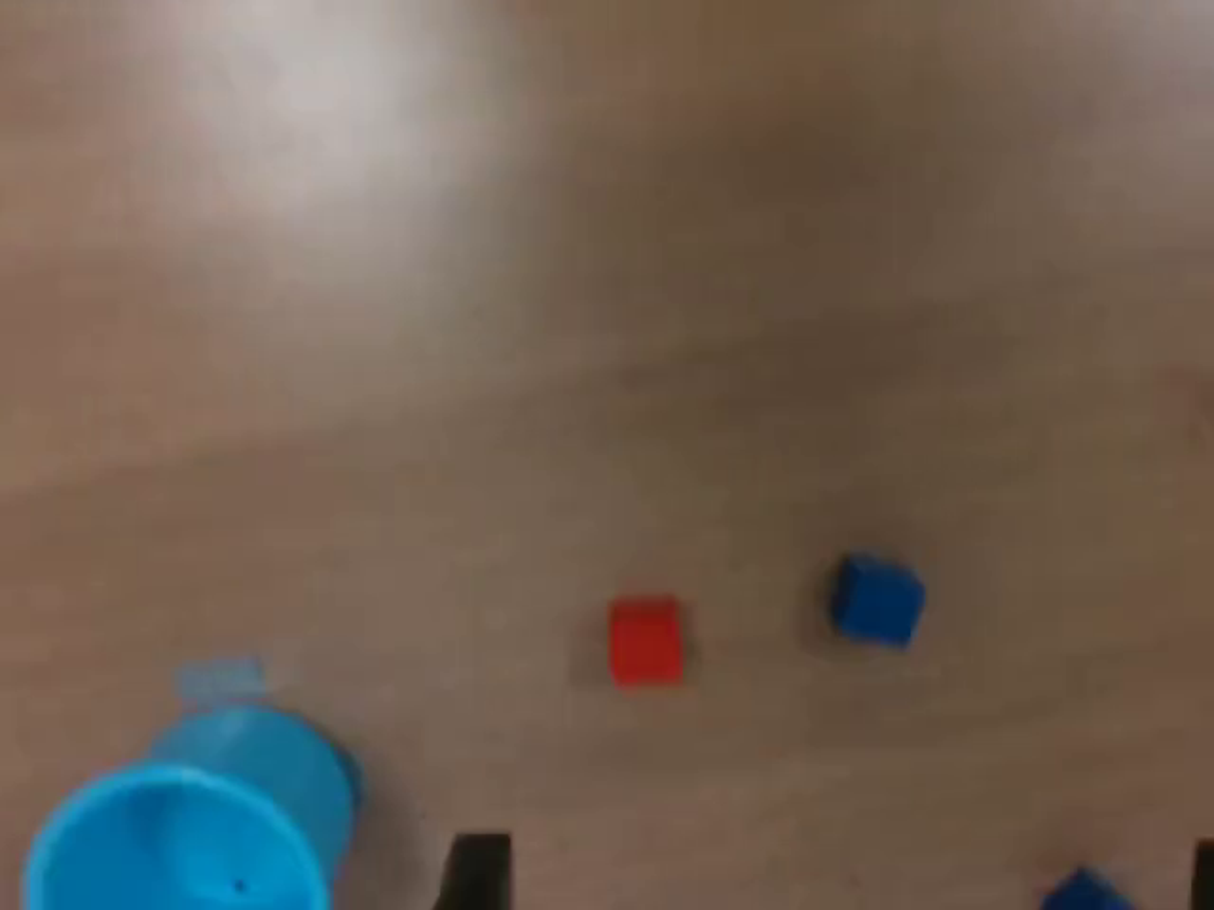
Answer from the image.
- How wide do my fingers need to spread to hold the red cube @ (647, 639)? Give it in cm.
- 2.4 cm.
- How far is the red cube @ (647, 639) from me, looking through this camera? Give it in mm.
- 411 mm.
